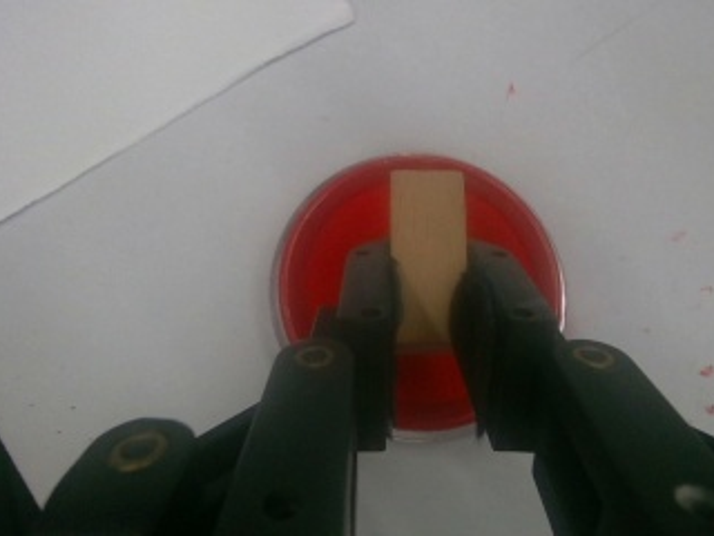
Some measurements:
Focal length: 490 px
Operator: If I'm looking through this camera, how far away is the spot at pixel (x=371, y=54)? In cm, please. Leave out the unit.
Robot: 16.6
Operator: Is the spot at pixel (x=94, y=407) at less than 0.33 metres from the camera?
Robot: yes
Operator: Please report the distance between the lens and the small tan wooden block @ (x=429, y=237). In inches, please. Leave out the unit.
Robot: 3.7
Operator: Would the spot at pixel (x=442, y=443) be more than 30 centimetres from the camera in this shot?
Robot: no
